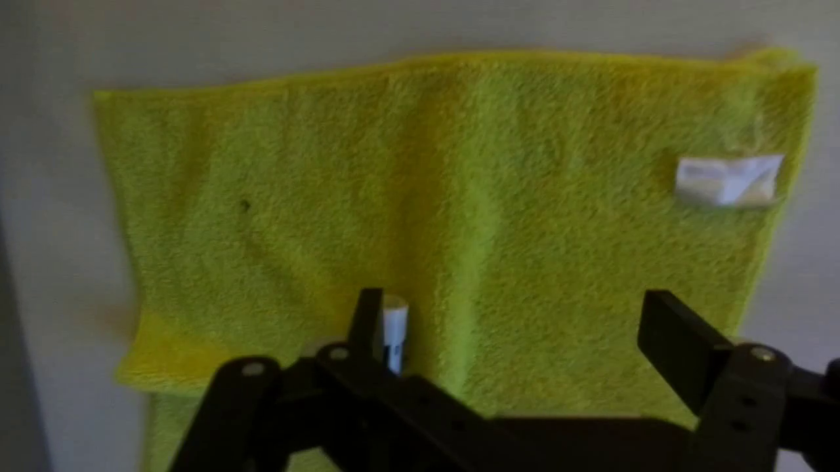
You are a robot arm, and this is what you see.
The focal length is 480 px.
the white tag @ column 722, row 182 width, estimated	19 mm.
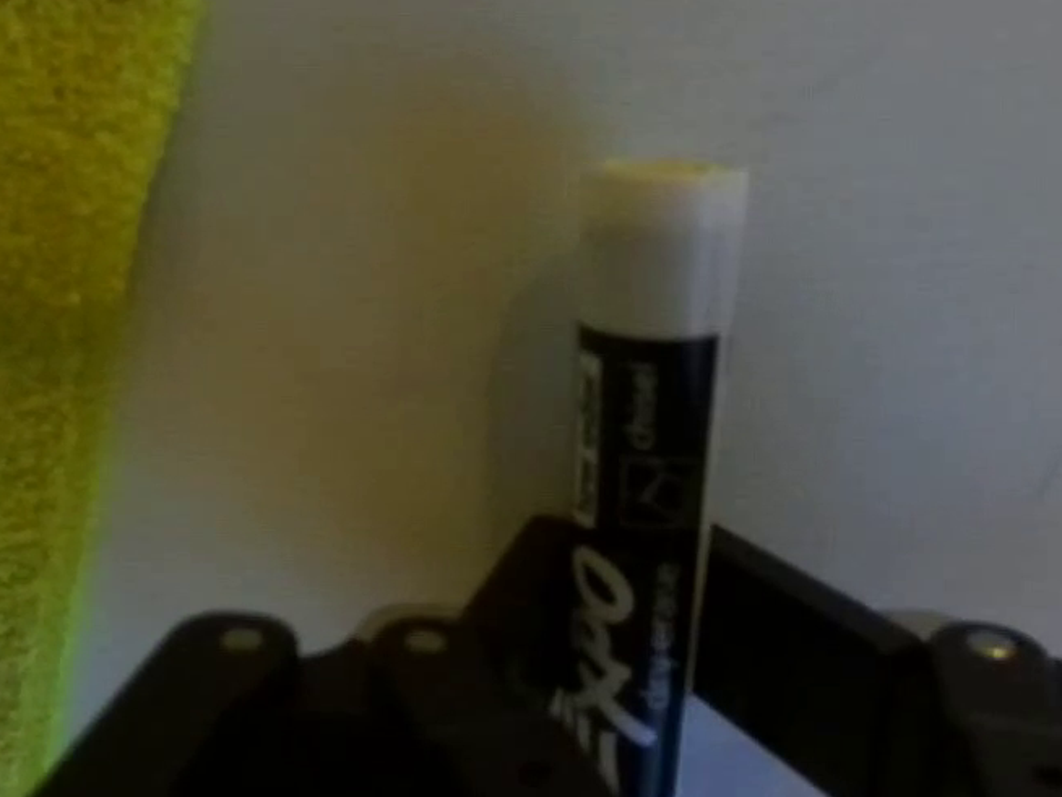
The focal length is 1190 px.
the marker width, estimated	15 mm.
